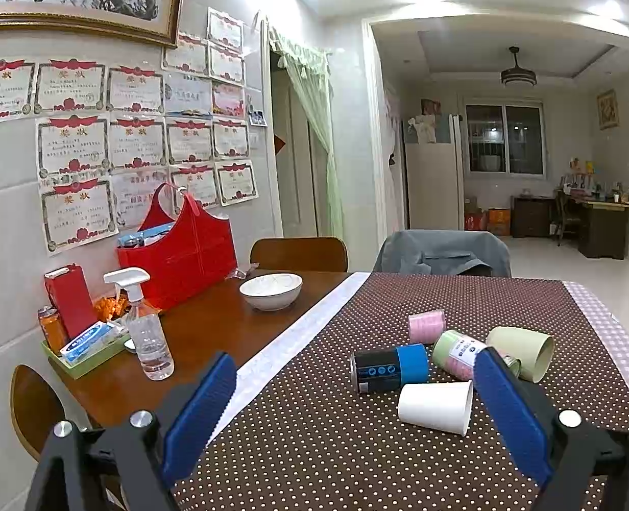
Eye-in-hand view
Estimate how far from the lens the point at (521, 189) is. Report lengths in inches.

About 159.5 inches

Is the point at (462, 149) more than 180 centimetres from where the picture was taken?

Yes

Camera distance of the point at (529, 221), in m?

About 3.763 metres

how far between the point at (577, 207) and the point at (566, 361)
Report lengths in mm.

About 4107 millimetres

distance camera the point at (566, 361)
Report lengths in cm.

About 38.7 centimetres

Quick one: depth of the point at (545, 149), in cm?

About 368.7 centimetres

